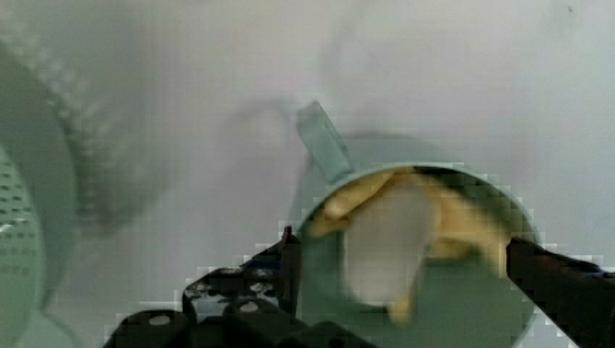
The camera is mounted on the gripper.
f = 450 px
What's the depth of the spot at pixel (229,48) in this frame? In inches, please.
9.9 inches

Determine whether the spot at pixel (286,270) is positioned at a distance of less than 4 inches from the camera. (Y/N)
N

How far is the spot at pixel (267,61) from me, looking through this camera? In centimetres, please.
25.4 centimetres

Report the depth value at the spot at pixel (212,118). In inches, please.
10.0 inches

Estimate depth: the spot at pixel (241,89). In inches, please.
10.0 inches

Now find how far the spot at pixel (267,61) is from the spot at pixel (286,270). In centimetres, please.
15.6 centimetres

